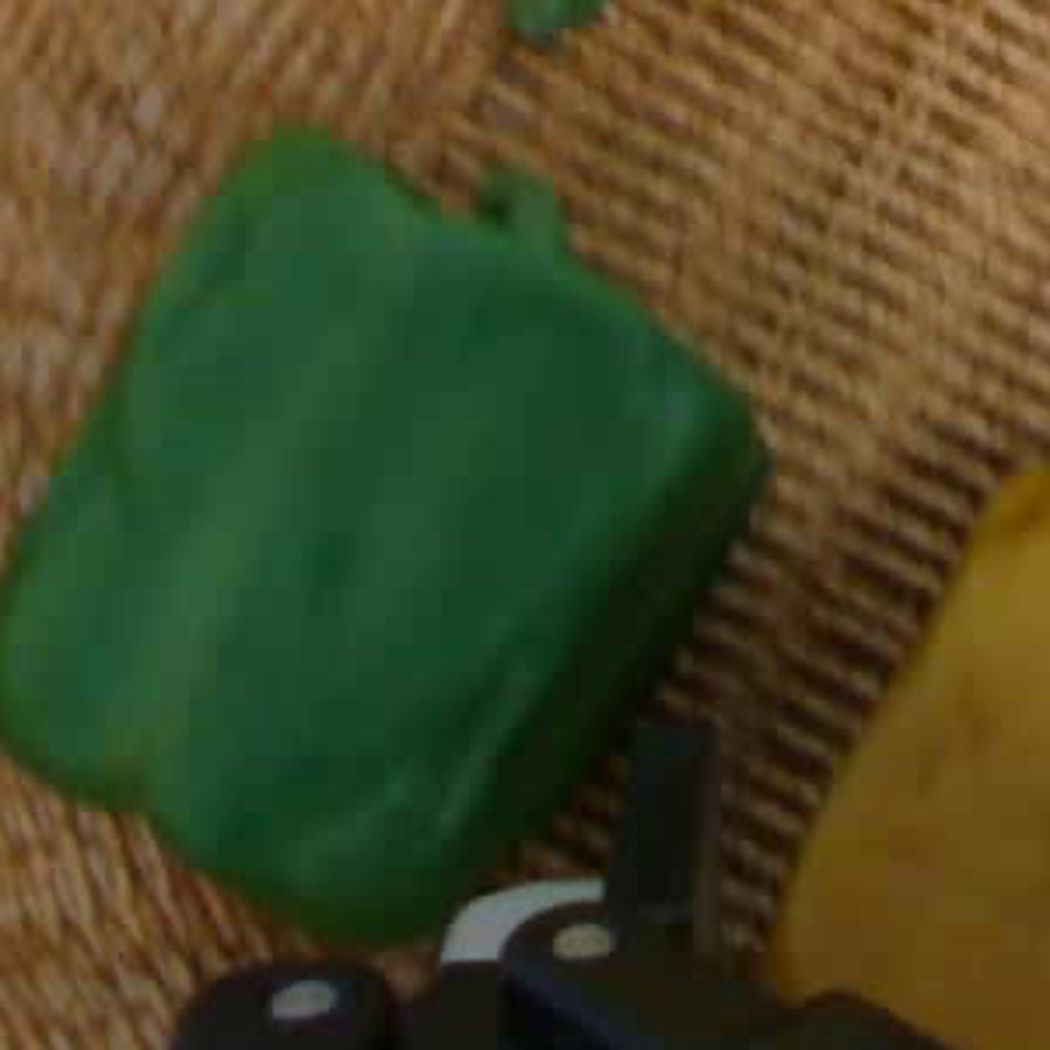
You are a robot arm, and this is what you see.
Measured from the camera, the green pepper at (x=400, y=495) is 22.2 cm away.
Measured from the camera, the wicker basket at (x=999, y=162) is 28.6 cm away.
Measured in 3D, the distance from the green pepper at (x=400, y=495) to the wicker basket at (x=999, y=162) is 10.4 cm.
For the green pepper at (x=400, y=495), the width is 6.9 cm.
